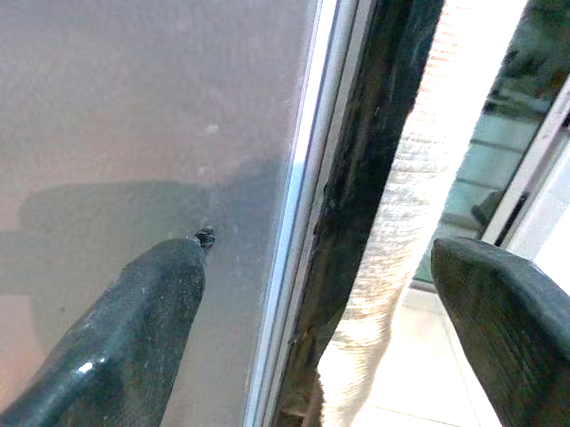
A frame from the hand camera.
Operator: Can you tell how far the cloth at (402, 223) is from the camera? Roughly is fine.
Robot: It's roughly 0.10 meters from the lens.
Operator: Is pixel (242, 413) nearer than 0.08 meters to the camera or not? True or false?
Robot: False.
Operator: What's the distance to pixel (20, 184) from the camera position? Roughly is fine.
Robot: I'd estimate 0.11 meters.
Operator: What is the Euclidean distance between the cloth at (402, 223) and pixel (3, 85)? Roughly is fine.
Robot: It's about 0.11 meters.
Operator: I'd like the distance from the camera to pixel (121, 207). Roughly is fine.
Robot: Maybe 0.11 meters.
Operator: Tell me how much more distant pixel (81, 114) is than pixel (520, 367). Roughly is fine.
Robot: 0.03 meters farther.
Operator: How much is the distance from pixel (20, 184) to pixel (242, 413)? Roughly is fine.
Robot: 0.13 meters or so.
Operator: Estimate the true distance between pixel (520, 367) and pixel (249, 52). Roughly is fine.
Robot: Estimated: 0.08 meters.
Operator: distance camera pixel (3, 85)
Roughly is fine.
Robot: I'd say 0.10 meters.
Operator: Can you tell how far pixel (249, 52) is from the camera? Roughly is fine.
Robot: Approximately 0.08 meters.
